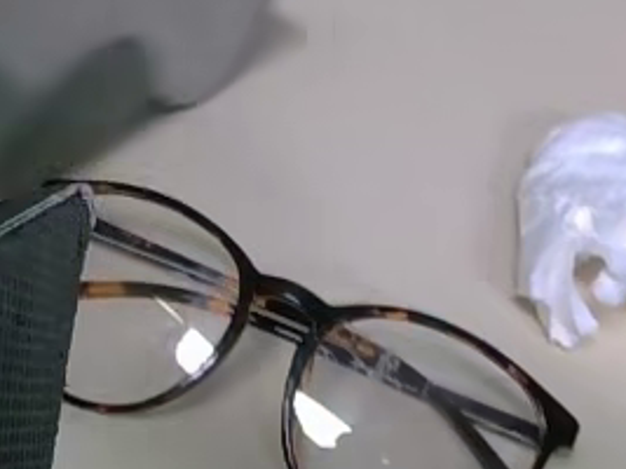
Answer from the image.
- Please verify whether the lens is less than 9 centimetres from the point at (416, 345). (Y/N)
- N
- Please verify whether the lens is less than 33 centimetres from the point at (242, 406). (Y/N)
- Y
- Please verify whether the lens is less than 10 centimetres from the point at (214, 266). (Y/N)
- N
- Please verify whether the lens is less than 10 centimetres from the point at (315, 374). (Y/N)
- N
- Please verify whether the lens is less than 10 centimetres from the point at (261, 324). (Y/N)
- N
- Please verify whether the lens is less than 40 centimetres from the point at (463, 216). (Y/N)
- Y
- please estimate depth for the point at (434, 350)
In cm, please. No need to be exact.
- 23 centimetres
